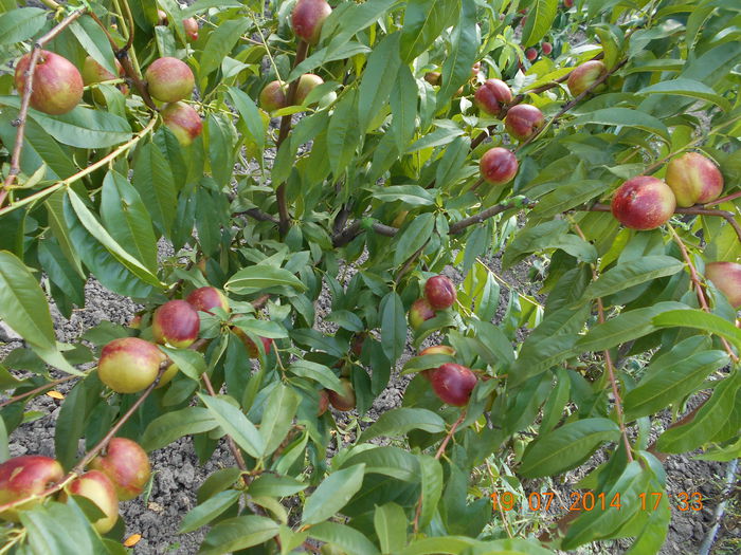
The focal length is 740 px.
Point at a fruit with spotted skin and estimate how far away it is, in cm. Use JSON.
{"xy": [51, 82], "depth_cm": 62.7}
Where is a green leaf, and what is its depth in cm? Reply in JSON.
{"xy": [625, 328], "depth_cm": 62.9}
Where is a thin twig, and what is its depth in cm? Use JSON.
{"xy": [610, 364], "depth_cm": 69.6}
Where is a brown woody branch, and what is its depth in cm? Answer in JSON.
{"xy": [284, 135], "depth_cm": 98.9}
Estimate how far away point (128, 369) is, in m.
0.662
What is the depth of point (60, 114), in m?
0.662
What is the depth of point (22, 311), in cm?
55.4
